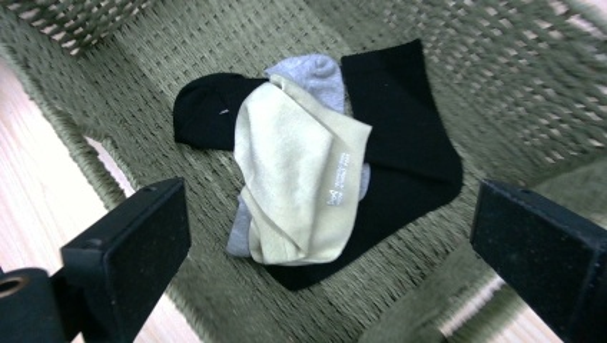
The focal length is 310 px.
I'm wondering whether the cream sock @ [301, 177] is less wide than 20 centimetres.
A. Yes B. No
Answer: A.
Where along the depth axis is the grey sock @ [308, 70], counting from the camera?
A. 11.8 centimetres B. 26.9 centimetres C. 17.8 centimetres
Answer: B.
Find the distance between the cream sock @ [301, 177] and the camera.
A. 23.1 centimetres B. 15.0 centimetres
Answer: A.
